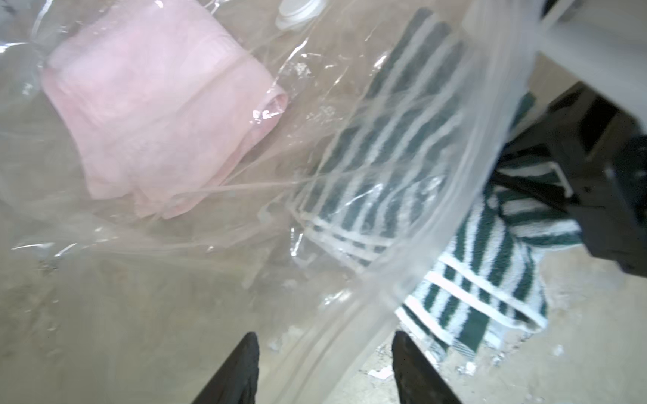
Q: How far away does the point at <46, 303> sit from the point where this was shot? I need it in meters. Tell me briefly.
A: From where the picture was taken, the point at <46, 303> is about 0.241 meters away.
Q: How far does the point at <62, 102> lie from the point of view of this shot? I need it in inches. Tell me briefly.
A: The z-distance from the camera to the point at <62, 102> is 10.2 inches.
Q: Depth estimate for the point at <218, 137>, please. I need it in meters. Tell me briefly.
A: In this image, the depth of the point at <218, 137> is roughly 0.237 meters.
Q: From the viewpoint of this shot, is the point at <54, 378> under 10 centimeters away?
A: no
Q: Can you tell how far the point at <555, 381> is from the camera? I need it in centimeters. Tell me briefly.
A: In camera coordinates, the point at <555, 381> has a depth of 19.0 centimeters.
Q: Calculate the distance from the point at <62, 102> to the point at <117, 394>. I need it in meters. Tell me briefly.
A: Between the point at <62, 102> and the point at <117, 394>, the distance is 0.267 meters.
